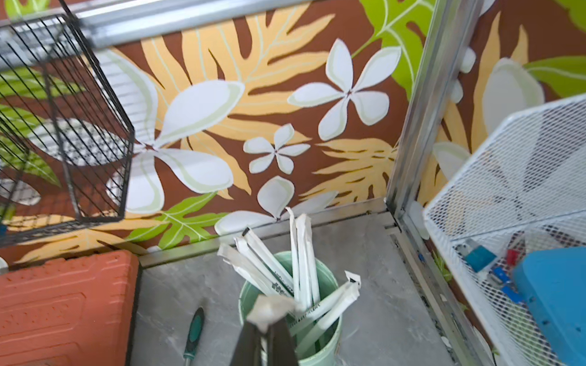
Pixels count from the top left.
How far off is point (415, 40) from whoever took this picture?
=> 14.9 inches
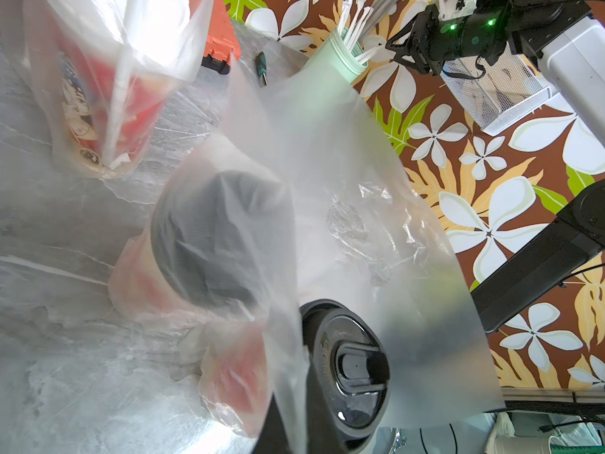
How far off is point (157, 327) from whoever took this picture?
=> 10.1 inches
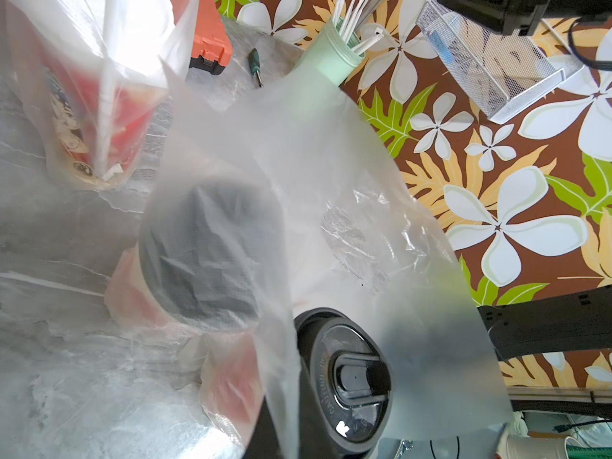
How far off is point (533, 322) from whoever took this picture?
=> 14.5 inches
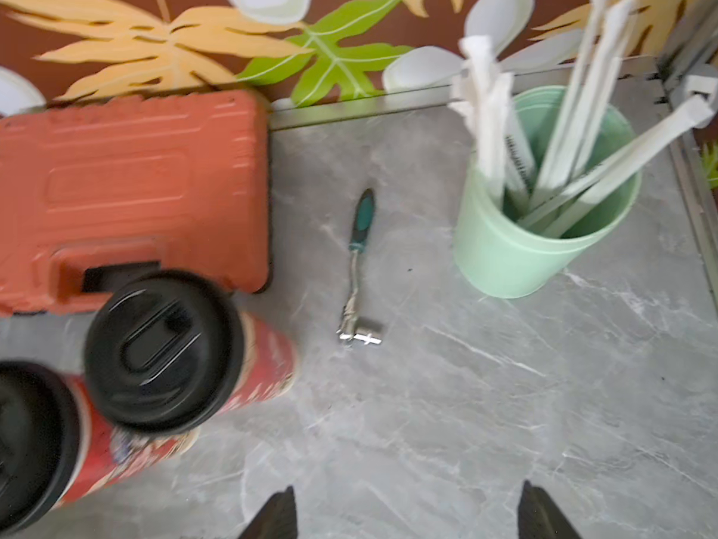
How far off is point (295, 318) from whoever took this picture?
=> 16.1 inches
